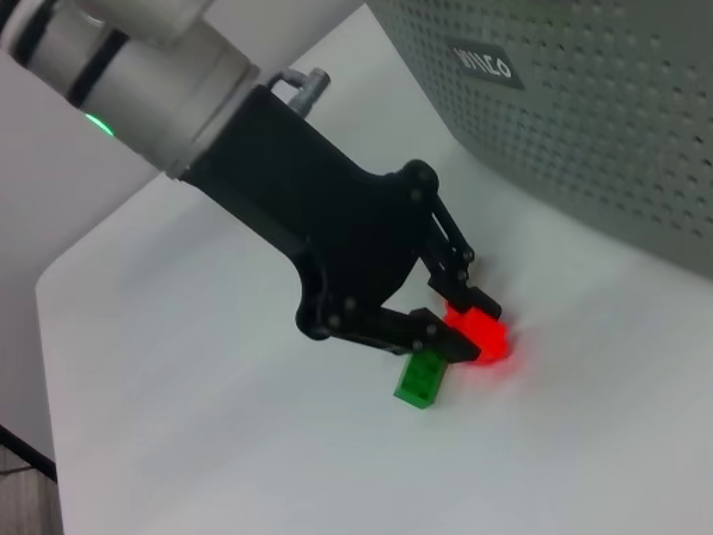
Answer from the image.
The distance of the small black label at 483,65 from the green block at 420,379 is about 14.5 cm.
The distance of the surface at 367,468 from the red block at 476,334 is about 8.0 cm.
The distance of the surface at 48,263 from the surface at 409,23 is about 51.5 cm.
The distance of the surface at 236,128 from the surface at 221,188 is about 2.2 cm.
